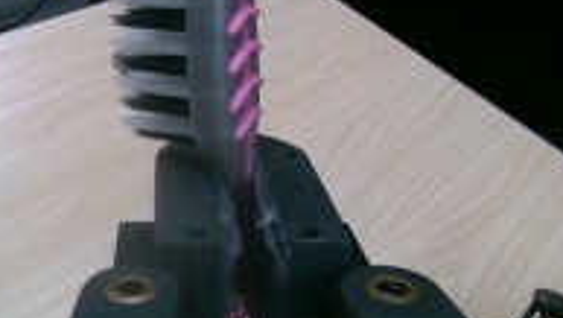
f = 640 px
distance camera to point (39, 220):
0.372 meters
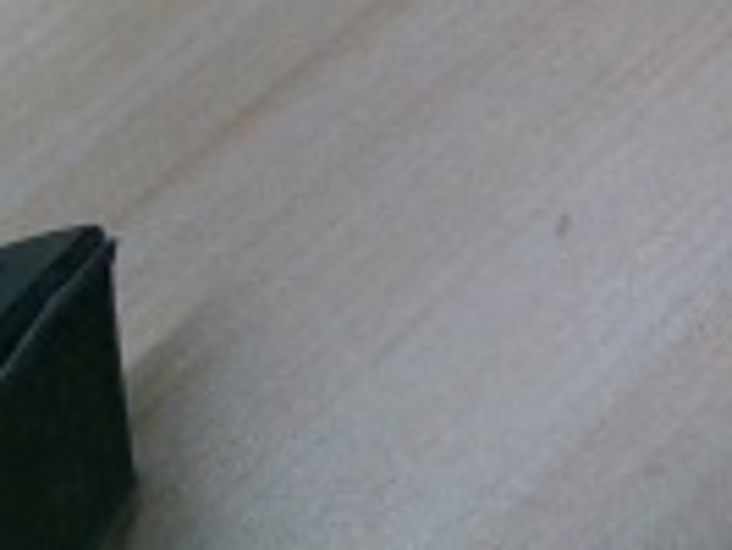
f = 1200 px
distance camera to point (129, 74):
0.127 meters
